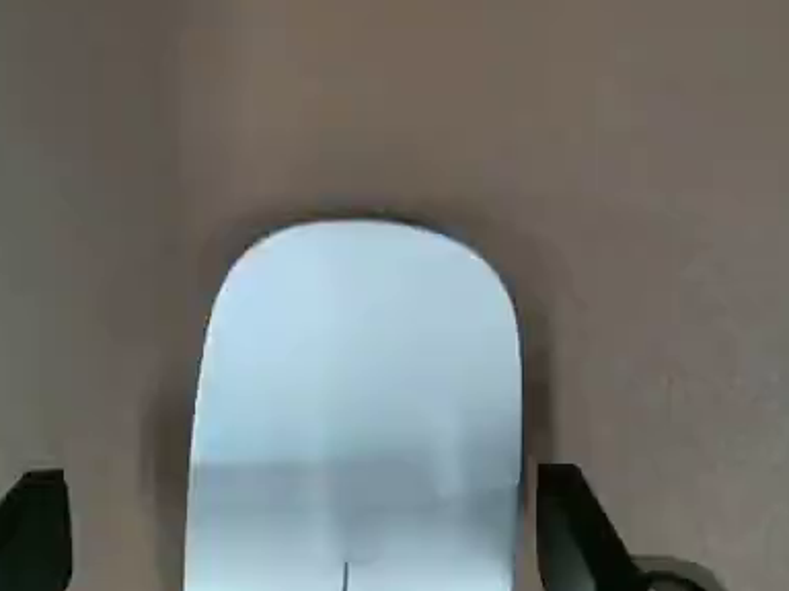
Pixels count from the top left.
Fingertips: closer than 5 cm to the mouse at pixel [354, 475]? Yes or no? Yes
